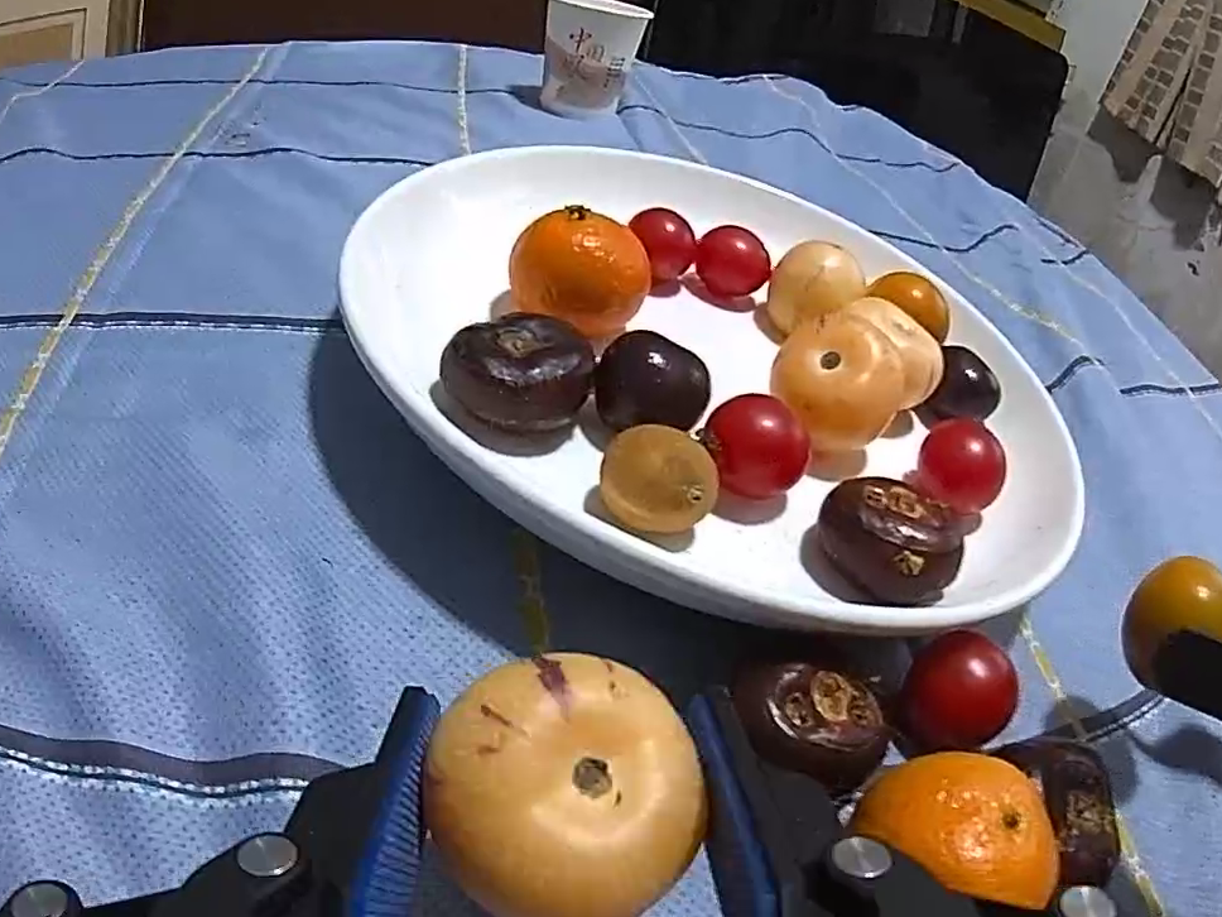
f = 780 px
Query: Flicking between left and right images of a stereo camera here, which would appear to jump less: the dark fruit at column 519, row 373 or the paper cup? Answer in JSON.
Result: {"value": "the paper cup"}
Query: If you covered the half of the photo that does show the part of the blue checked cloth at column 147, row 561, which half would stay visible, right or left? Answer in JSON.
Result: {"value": "right"}
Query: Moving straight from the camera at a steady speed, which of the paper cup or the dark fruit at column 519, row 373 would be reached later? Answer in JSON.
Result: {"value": "the paper cup"}
